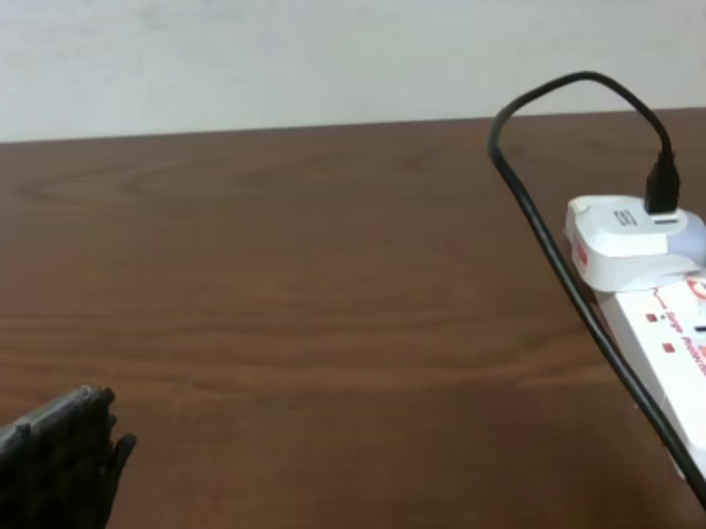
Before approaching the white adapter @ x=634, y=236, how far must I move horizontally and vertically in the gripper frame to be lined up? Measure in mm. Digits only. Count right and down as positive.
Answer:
(+120, +77)
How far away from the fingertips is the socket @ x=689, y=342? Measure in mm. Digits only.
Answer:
253
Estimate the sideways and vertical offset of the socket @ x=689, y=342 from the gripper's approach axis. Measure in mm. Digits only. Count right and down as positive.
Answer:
(+138, +112)
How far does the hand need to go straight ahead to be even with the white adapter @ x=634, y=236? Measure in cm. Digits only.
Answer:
22.4
